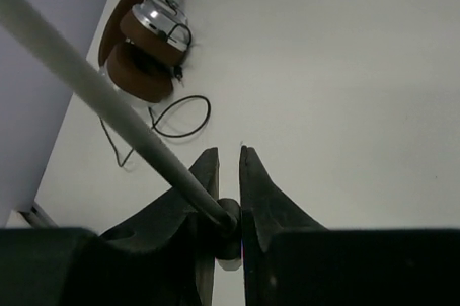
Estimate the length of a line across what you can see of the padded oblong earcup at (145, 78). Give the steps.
Physical span: about 7.7 cm
Opposite edges: (109, 55), (169, 94)
Span in pixels = sqrt((169 - 109)^2 + (94 - 55)^2) = 72 px
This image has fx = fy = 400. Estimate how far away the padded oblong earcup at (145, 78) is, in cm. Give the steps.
Distance = focal length * physical span / span in pixels = 400 * 7.7 / 72 = 42.8 cm
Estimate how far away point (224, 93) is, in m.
0.396
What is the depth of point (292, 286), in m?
0.031
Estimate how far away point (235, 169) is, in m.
0.120
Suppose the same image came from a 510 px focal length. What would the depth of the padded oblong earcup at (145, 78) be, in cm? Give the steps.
Distance = focal length * physical span / span in pixels = 510 * 7.7 / 72 = 54.5 cm
